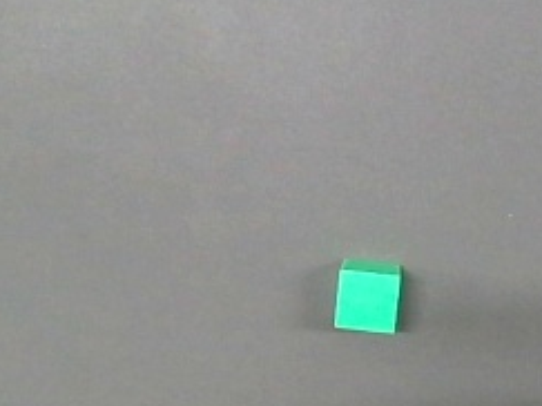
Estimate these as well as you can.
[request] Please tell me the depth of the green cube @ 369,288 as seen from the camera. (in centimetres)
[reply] 50.0
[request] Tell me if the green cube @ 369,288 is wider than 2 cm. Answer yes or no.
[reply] yes
